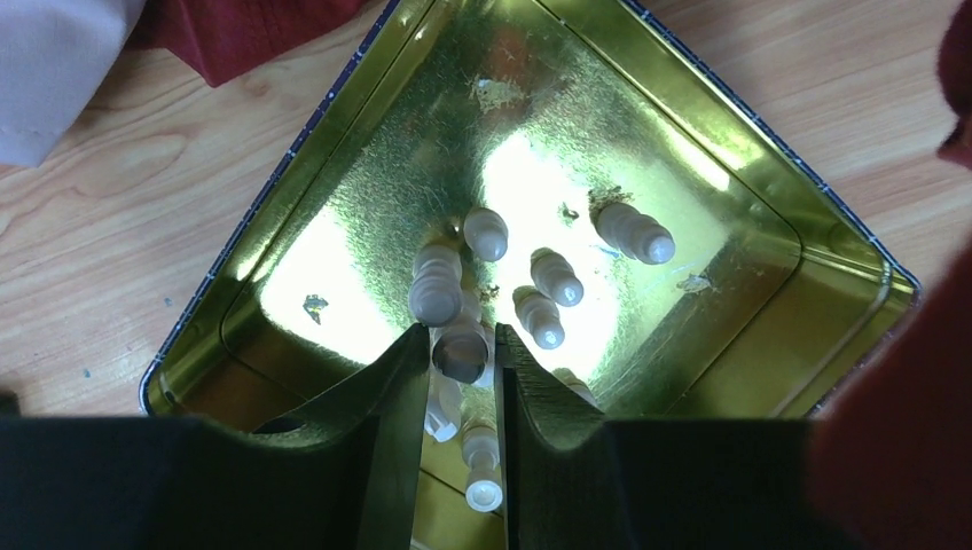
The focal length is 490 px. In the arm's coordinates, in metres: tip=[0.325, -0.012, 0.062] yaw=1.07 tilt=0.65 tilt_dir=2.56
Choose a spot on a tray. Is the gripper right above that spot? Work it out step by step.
Tray: pixel (534, 109)
Spot straight below the gripper: (461, 336)
Gap right in the image ≈ 0.027 m
Gap up in the image ≈ 0.069 m
Image right, in the arm's axes = (cos(yaw), sin(yaw)) = (cos(1.07), sin(1.07)) = (0.480, 0.877)
Image up, in the arm's axes = (-sin(yaw), cos(yaw)) = (-0.877, 0.480)
Move = gap right · image right + gap up · image up = 0.027 · (0.480, 0.877) + 0.069 · (-0.877, 0.480) = (-0.048, 0.057) m
New position = tip + move = (0.325, -0.012) + (-0.048, 0.057) = (0.277, 0.045) m
Distance to move = √((-0.048)² + 0.057²) = 0.075 m
Lined up (within 0.02 m)? 0.075 ≥ 0.02, so no
